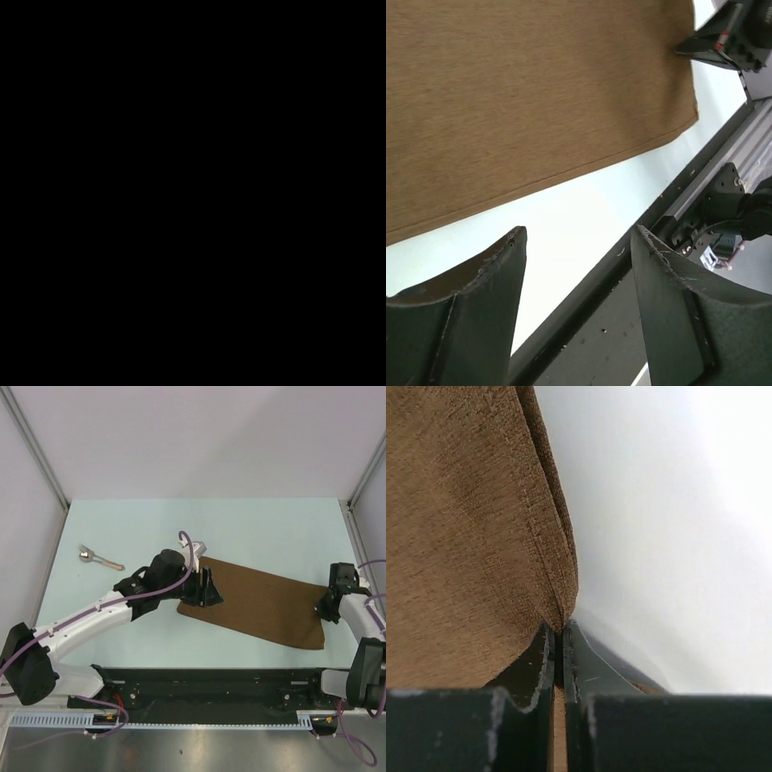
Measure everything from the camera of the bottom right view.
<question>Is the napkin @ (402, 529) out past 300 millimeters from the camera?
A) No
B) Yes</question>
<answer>A) No</answer>
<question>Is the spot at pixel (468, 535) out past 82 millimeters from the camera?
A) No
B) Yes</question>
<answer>B) Yes</answer>
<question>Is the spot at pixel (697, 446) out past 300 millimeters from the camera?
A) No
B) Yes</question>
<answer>A) No</answer>
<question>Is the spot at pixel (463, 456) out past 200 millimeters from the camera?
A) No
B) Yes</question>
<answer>A) No</answer>
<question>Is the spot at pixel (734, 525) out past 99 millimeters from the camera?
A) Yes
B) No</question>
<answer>A) Yes</answer>
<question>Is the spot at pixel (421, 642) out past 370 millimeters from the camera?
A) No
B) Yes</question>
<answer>A) No</answer>
